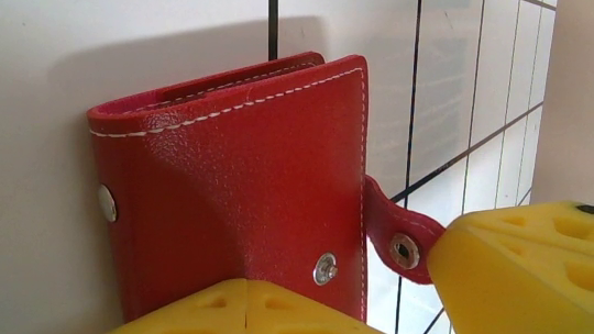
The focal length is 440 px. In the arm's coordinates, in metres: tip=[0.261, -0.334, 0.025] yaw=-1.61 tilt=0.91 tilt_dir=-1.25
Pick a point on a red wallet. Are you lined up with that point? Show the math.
Red wallet: at (233, 178)
Where the gripper would land, going straight down: (196, 279)
Error right in the image ≈ -0.005 m (as if seen from straight overhead; perspective puts the point's pixel right of the landing spot)
Error up in the image ≈ 0.029 m
Image right, in the arm's axes = (cos(yaw), sin(yaw)) = (cos(-1.61), sin(-1.61)) = (-0.039, -0.999)
Image up, in the arm's axes = (-sin(yaw), cos(yaw)) = (0.999, -0.039)
Move = error right * image right + error up * image up = -0.005 * (-0.039, -0.999) + 0.029 * (0.999, -0.039) = (0.029, 0.004) m
Goal = tip + move = (0.261, -0.334) + (0.029, 0.004) = (0.290, -0.330) m
Distance to move = sqrt(0.029^2 + 0.004^2) = 0.029 m
Lined up (within 0.02 m)? 0.029 >= 0.02, so no
